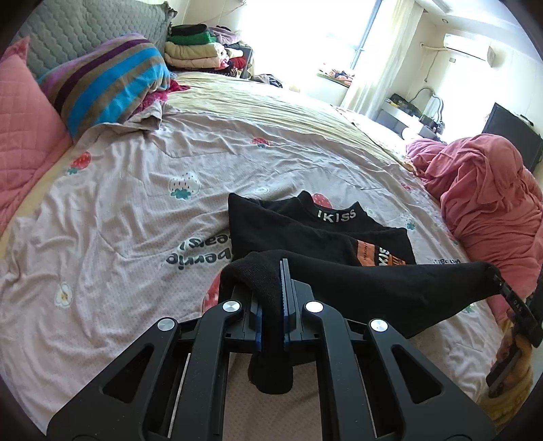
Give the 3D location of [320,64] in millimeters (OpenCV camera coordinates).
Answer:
(666, -2053, 2219)

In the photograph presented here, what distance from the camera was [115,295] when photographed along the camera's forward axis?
189 millimetres

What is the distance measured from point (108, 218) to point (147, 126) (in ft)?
1.061

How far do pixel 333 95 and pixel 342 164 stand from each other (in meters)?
2.427

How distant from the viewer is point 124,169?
331mm

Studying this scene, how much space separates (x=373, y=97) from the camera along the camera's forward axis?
234.7 cm

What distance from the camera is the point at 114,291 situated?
19.2 cm

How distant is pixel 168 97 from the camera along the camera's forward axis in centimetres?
71.3

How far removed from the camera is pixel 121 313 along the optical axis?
0.581 ft

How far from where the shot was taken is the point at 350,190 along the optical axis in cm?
53.2

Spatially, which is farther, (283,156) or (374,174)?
(374,174)

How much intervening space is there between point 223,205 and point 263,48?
258.1 centimetres

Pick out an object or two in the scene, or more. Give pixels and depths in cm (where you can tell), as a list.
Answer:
- pink cushion (24, 125)
- strawberry bedsheet (135, 210): 28.1 cm
- striped pillow (105, 81)

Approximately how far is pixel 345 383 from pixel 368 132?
1407mm

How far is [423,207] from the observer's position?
63.5 cm

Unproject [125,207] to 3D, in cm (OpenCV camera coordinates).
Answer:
(-23.2, -1.4, 27.4)

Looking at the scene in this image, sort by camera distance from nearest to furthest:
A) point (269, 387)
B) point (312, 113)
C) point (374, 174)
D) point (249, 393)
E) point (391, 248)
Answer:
point (269, 387), point (249, 393), point (391, 248), point (374, 174), point (312, 113)
